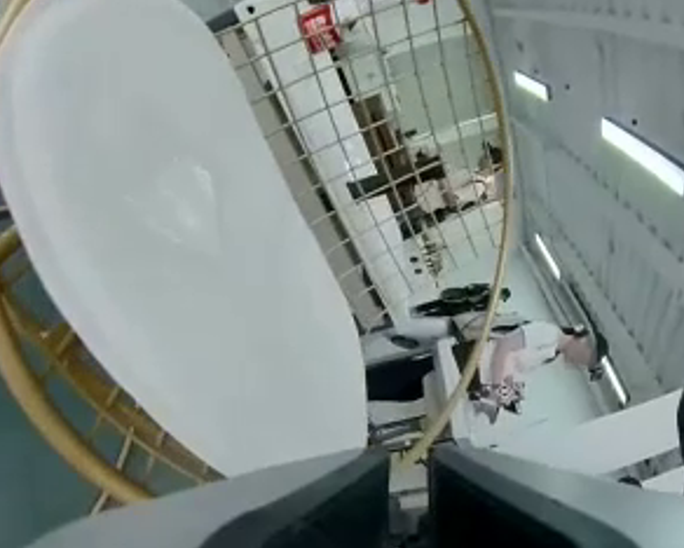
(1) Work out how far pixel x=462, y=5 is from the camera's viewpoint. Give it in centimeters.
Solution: 32.6 centimetres
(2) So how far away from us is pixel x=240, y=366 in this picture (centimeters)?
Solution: 19.8 centimetres
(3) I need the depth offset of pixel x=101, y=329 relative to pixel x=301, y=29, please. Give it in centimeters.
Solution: -32.0 centimetres
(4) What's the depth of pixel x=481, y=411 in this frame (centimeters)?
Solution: 159.8 centimetres
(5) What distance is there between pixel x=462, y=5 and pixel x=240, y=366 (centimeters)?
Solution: 42.2 centimetres
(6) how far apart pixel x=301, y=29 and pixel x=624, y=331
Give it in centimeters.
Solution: 491.1 centimetres
